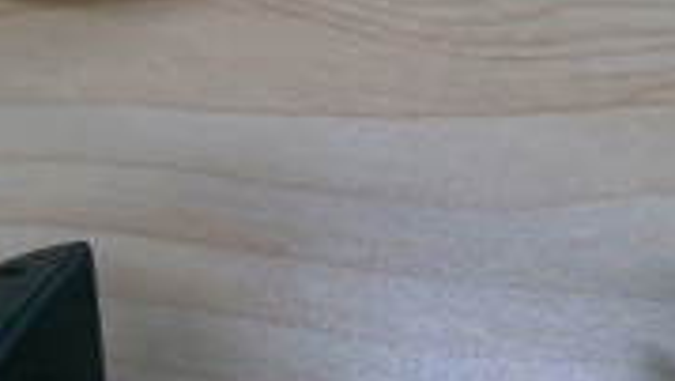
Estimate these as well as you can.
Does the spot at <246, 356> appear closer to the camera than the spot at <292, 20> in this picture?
Yes.
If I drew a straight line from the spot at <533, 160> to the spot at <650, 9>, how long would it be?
3.7 centimetres.
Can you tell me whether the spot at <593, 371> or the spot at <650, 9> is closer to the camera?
The spot at <593, 371>.
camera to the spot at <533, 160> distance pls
12.0 centimetres.
